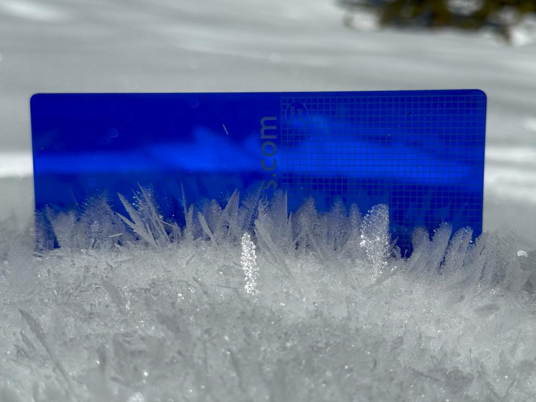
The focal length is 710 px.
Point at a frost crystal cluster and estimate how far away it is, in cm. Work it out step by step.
Position in the image: (249, 264)
Edge pixels: (246, 233), (252, 293)
Span in the image = √((252 - 246)² + (293 - 233)²) = 60 px
Physical span ≈ 1.6 cm
Distance = focal length · physical span / span in the image = 710 · 1.6 / 60 = 18.9 cm
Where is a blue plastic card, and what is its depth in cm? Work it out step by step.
Position in the image: (271, 149)
Edge pixels: (34, 142), (481, 155)
Span in the image = √((481 - 34)² + (155 - 142)²) = 447 px
Physical span ≈ 13.9 cm
Distance = focal length · physical span / span in the image = 710 · 13.9 / 447 = 22.1 cm
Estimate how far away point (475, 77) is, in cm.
21.6
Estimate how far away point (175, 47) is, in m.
0.220
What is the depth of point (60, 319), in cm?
17.8
